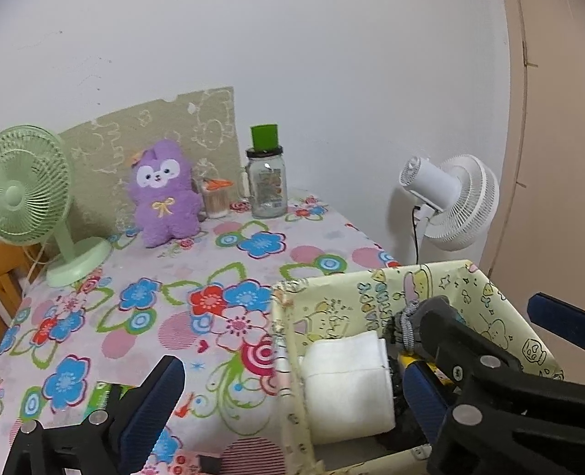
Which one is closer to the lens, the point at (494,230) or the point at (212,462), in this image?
Looking at the point at (494,230) and the point at (212,462), the camera sits closer to the point at (212,462).
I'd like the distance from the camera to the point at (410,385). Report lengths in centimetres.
Along the camera's viewing axis, the point at (410,385) is 9.7 cm out.
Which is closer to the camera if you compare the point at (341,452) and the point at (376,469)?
Of the point at (341,452) and the point at (376,469), the one in front from the camera's view is the point at (376,469).
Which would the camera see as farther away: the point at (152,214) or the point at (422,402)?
Between the point at (152,214) and the point at (422,402), the more distant from the lens is the point at (152,214).
